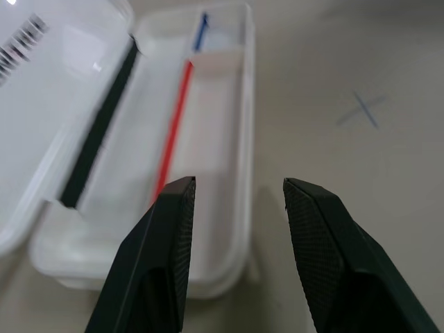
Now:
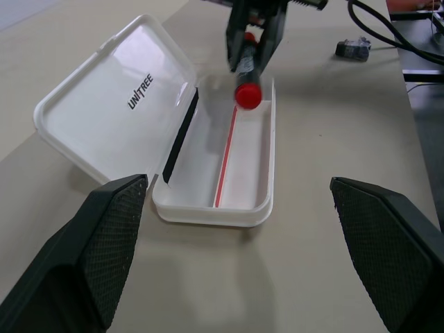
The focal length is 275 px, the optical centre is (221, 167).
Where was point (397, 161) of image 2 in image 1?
out of view
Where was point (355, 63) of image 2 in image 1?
out of view
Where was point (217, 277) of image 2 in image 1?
out of view
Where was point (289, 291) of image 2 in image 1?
out of view
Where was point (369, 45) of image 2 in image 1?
out of view
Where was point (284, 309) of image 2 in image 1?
out of view
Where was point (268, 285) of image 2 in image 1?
out of view
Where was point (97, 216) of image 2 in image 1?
on the gripper
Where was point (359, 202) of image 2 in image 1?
on the gripper
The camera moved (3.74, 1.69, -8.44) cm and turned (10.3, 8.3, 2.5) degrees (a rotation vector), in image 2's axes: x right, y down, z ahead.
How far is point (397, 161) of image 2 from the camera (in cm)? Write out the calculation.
Same point in image 1: out of view, so can't triangulate
Depth by eye ≈ 21.7 cm
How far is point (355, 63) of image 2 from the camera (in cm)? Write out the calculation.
Same point in image 1: out of view, so can't triangulate
Depth by eye ≈ 32.7 cm
